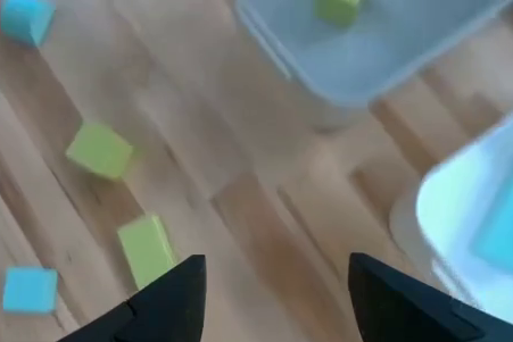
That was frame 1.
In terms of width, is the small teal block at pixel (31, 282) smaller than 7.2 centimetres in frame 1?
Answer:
Yes
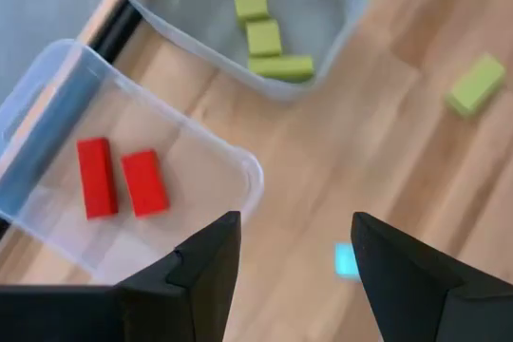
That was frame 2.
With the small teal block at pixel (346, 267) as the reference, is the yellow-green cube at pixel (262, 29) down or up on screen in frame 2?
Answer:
up
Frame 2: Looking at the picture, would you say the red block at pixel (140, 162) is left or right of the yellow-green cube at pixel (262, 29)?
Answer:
left
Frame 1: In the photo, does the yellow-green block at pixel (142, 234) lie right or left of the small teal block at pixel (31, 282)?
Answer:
right
